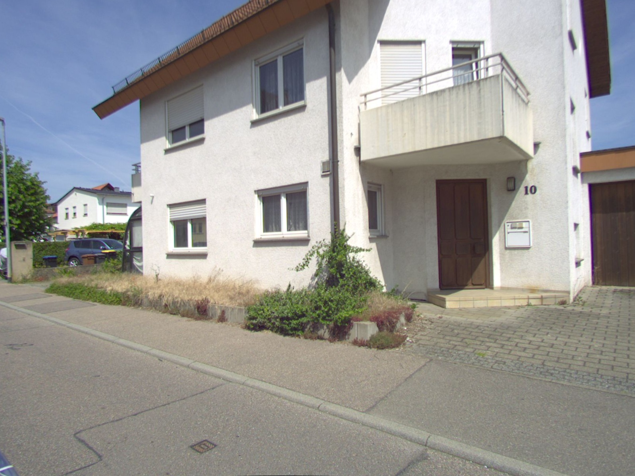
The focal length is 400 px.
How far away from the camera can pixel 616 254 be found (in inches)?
359

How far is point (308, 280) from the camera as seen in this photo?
7325mm

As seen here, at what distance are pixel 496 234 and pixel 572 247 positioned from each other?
122 cm

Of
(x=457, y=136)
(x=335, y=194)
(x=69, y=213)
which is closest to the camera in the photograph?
(x=457, y=136)

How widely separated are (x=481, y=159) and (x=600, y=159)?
310 centimetres

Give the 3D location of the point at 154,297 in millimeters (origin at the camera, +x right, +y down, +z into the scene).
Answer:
(-3496, 1245, 8278)

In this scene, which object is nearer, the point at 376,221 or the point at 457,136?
the point at 457,136

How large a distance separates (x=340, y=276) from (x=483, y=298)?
8.36 ft

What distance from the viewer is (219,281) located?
29.1ft

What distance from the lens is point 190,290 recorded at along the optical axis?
8.05 meters

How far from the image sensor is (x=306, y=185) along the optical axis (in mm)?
7426

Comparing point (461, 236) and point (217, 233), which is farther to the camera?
point (217, 233)

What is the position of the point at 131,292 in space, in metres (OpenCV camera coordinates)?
(-4.32, 1.24, 8.87)

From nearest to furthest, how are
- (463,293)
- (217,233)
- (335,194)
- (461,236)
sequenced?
(335,194) → (463,293) → (461,236) → (217,233)

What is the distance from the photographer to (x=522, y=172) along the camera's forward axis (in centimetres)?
777

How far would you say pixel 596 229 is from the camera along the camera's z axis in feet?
30.5

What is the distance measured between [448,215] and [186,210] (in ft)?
19.9

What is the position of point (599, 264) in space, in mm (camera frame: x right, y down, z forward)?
(6181, 568, 9233)

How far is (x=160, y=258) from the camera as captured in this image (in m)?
10.3

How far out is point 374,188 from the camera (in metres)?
7.92

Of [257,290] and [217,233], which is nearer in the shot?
[257,290]

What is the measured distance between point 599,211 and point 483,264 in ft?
11.1

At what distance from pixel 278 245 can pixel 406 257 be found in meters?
2.58
